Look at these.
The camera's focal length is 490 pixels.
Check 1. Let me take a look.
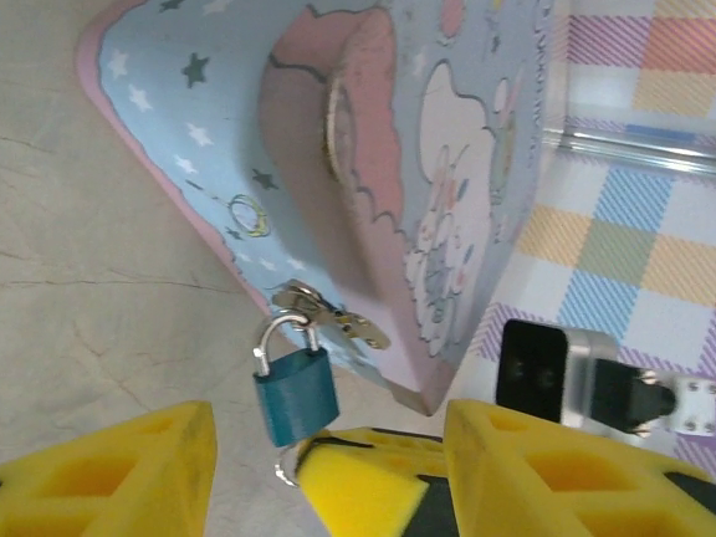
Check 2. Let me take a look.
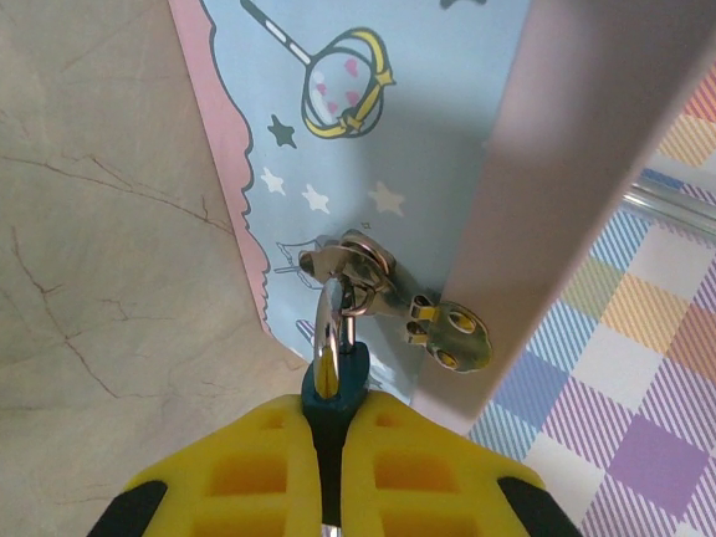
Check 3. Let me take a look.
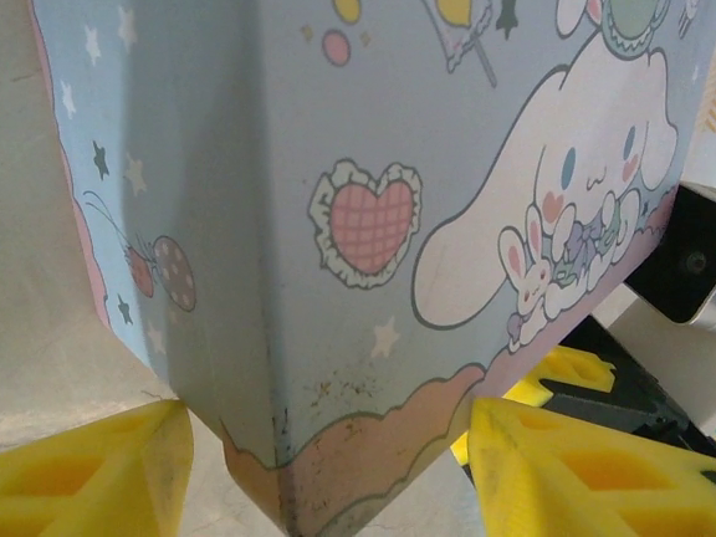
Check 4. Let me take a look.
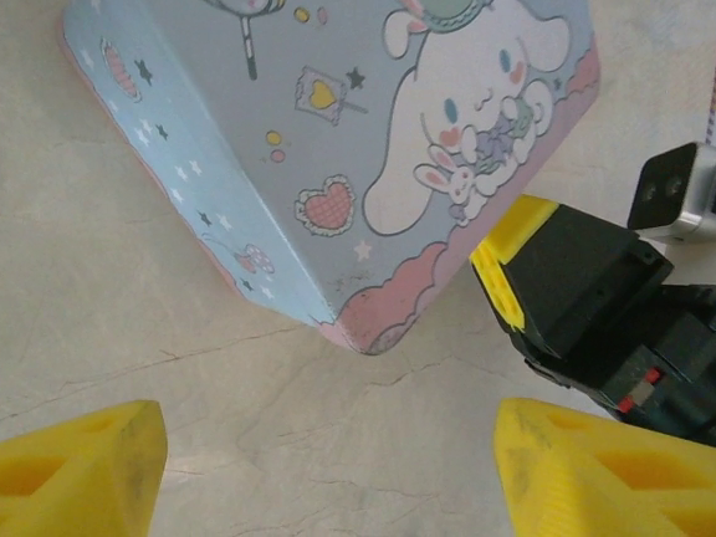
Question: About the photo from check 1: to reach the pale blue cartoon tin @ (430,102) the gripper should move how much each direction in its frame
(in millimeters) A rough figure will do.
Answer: 22 mm right, then 53 mm up, then 40 mm forward

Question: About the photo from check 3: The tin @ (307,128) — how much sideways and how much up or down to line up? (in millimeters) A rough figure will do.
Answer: 3 mm left, then 60 mm up

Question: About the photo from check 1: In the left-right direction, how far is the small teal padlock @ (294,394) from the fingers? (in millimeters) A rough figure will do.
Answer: 10 mm left

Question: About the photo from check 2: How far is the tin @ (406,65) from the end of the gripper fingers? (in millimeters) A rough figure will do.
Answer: 66 mm

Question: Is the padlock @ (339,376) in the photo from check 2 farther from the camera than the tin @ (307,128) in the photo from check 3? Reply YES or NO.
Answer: YES

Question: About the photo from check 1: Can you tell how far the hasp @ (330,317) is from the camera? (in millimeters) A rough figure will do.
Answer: 137 mm

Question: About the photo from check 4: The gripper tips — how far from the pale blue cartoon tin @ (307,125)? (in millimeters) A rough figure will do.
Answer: 69 mm

